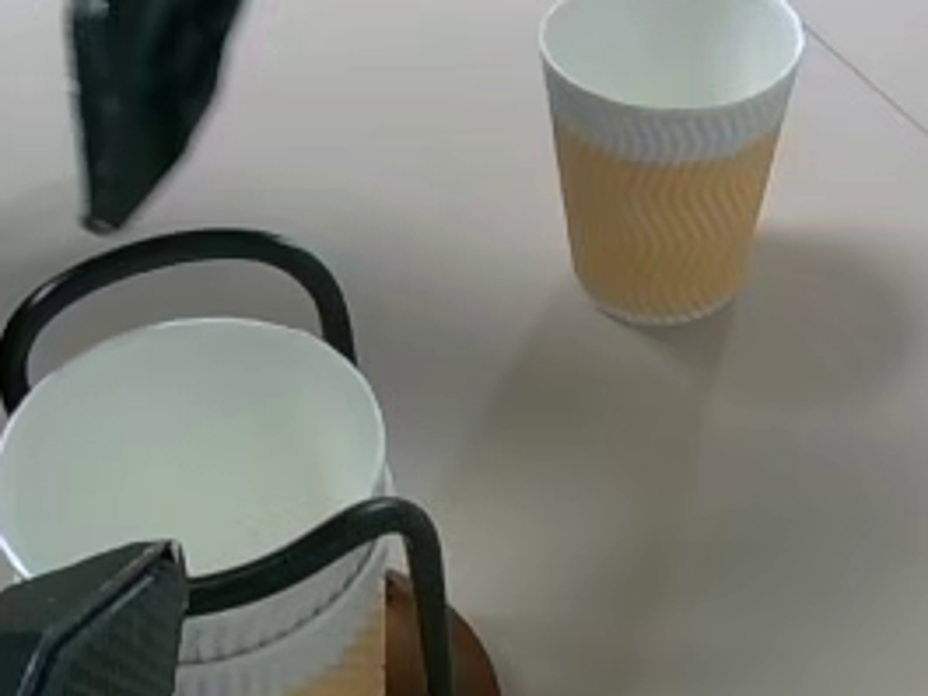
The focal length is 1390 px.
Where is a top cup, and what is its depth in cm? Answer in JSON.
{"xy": [670, 64], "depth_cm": 42.4}
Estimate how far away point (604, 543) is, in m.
0.371
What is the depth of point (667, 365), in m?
0.415
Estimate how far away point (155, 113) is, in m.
0.227
